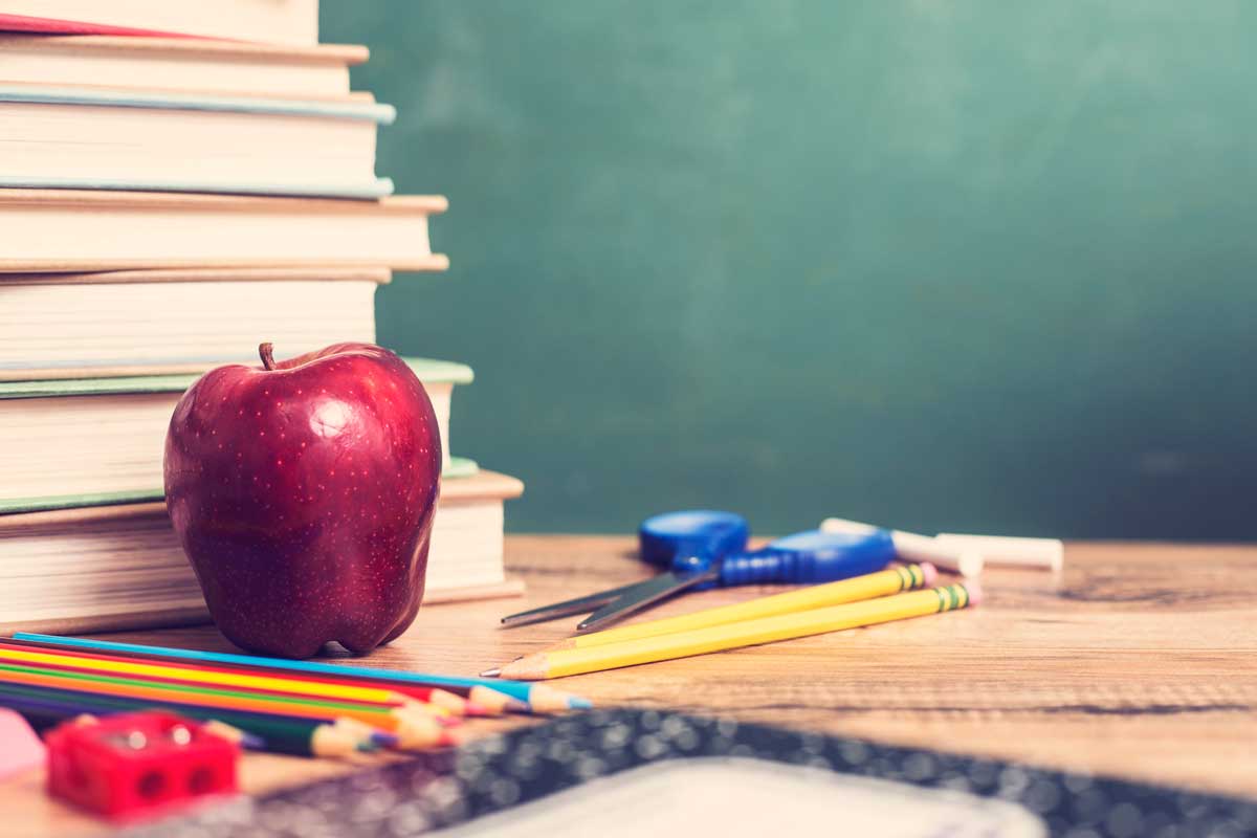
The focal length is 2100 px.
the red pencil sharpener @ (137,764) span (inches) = 1.6
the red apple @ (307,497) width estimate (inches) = 3.1
